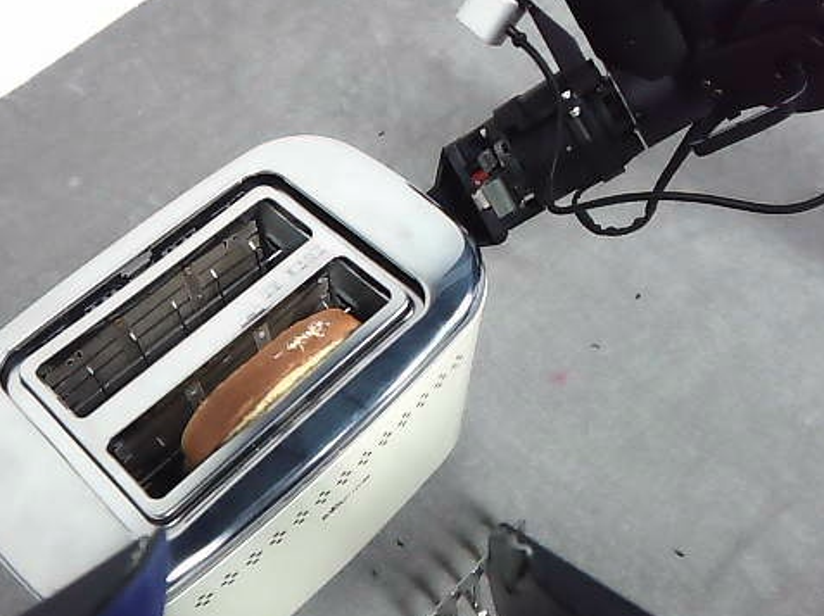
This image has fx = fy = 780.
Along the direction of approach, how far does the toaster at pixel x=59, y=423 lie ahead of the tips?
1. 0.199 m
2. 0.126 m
1
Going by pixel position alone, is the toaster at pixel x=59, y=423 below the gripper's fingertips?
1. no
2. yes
1
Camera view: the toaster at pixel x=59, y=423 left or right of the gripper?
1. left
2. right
1
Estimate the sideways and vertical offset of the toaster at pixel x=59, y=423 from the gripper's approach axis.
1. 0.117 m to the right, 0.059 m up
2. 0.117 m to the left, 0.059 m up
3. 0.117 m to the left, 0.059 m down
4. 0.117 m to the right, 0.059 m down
3
